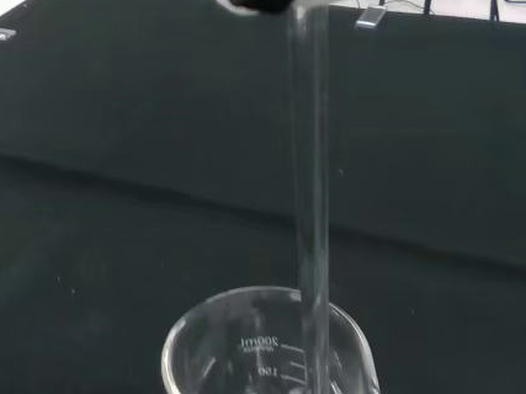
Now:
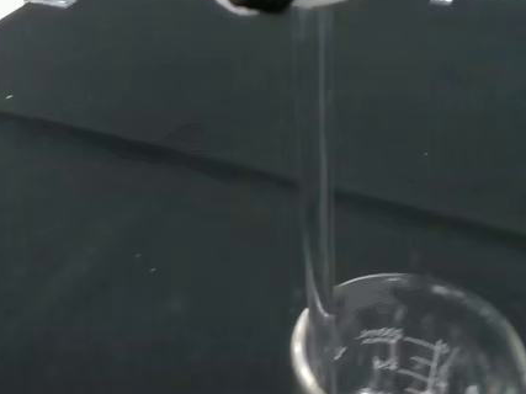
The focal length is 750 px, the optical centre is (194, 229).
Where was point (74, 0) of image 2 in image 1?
[13, 33]
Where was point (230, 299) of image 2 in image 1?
[146, 316]
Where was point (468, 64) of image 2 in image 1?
[386, 83]
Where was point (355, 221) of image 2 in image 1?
[269, 236]
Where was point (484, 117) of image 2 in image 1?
[398, 133]
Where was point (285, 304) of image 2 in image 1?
hidden
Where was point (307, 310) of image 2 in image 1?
[178, 322]
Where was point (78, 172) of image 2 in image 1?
[7, 200]
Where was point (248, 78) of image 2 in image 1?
[177, 103]
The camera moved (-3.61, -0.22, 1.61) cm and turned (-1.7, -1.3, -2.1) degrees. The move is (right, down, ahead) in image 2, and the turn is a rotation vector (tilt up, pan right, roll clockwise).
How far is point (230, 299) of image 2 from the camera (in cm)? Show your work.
Match in image 1: (146, 316)
Lens distortion: small
With the camera's turn undone = (146, 316) rotated by (1.7, 1.3, 2.1) degrees = (160, 292)
Disparity in x = 160 − 230 = -70 px
Pixels from centre = 160 − 194 = -34 px
Depth = (focal length × move right − pixels from centre × move ahead) ÷ disparity = (750 × (-3.61) − (-34) × 1.61) ÷ (-70) = (-2707.5 − (-54.74)) ÷ (-70) = -2652.76 ÷ (-70) = 37.9 cm
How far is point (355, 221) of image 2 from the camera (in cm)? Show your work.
Match in image 1: (269, 236)
Lens distortion: small
With the camera's turn undone = (269, 236) rotated by (1.7, 1.3, 2.1) degrees = (286, 217)
Disparity in x = 286 − 355 = -69 px
Pixels from centre = 286 − 194 = 92 px
Depth = (focal length × move right − pixels from centre × move ahead) ÷ disparity = (750 × (-3.61) − 92 × 1.61) ÷ (-69) = (-2707.5 − 148.12) ÷ (-69) = -2855.62 ÷ (-69) = 41.4 cm
